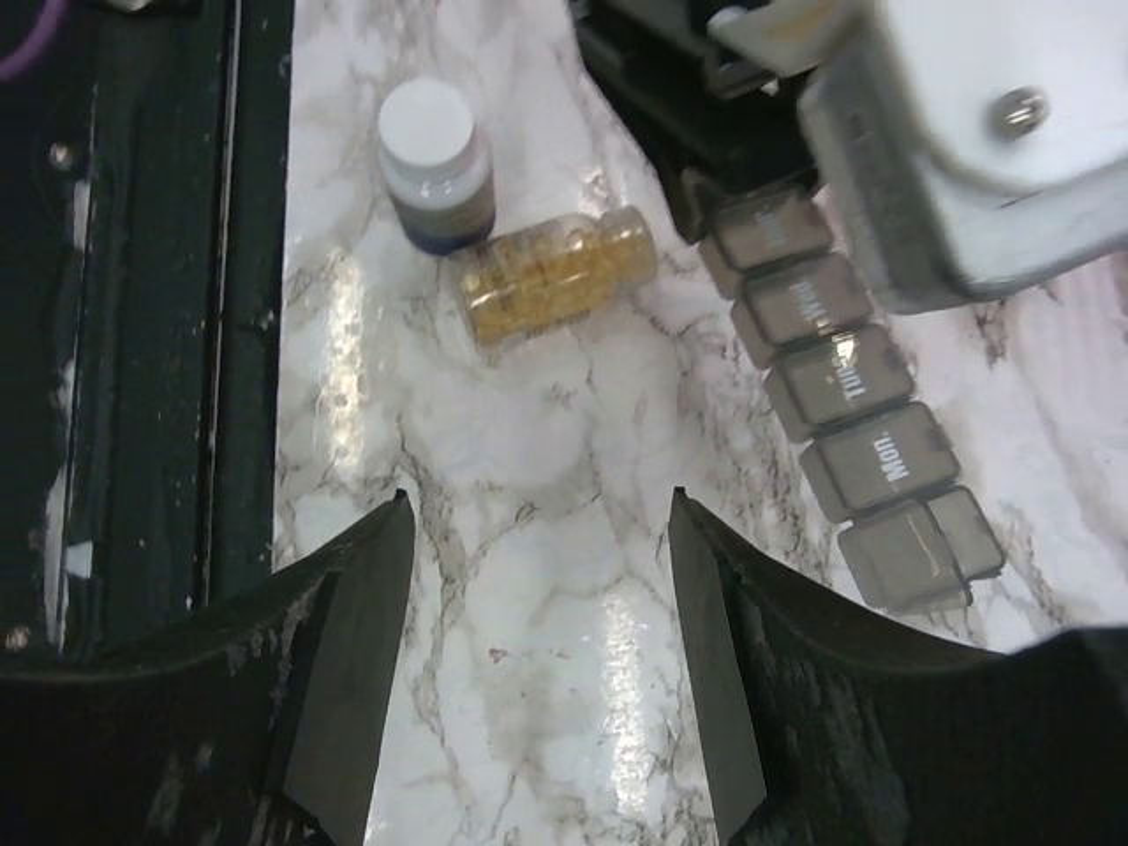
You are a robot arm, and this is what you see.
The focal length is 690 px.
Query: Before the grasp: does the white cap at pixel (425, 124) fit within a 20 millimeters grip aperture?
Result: No.
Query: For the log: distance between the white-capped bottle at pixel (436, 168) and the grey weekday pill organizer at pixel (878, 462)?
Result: They're about 200 millimeters apart.
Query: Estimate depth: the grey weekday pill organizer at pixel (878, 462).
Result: About 219 millimeters.
